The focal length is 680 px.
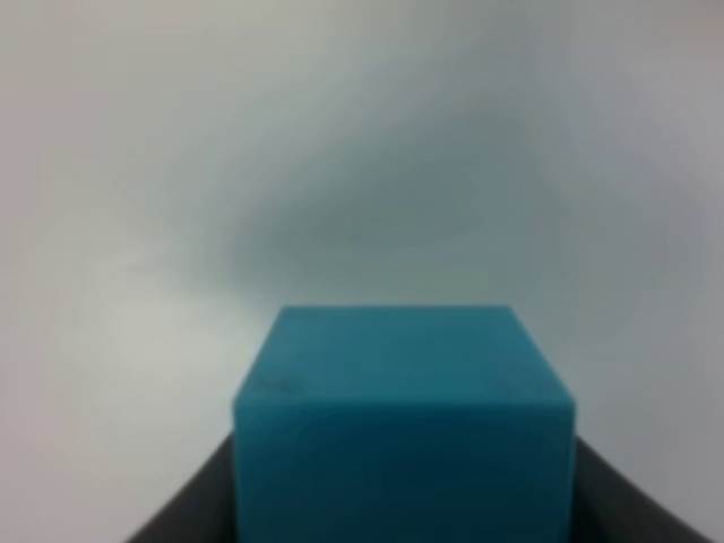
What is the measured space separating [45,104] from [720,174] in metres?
0.187

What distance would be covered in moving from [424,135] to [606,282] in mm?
69

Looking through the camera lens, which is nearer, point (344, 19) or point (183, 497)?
point (183, 497)

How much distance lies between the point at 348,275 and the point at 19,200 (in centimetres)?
9.3

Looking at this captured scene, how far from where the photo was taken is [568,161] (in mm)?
193

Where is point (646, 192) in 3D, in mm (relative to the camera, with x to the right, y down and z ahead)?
(82, -24, 195)

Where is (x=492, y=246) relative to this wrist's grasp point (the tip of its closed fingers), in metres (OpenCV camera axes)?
(0.034, -0.039, 0.077)

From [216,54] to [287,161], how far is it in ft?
0.109

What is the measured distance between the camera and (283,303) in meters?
0.198

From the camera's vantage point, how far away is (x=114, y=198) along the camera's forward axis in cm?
19.0

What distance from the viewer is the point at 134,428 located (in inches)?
8.02

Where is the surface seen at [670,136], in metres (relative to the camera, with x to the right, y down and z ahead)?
(0.087, -0.039, 0.192)

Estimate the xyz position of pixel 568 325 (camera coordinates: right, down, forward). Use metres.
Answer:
(0.062, 0.015, 0.203)

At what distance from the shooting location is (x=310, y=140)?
0.189 m

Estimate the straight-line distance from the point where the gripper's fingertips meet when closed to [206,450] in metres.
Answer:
0.102

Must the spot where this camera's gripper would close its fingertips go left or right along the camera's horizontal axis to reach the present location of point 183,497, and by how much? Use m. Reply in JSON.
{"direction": "left", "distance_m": 0.033}

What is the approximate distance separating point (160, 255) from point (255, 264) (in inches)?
1.05

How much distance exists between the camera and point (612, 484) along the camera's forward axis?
0.370 ft

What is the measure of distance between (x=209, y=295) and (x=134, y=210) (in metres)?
0.031

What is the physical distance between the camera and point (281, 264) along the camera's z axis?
19.6 centimetres

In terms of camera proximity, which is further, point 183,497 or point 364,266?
point 364,266

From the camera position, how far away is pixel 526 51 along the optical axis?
18.5 centimetres

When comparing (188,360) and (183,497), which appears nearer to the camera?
(183,497)

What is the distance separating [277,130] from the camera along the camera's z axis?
188 millimetres
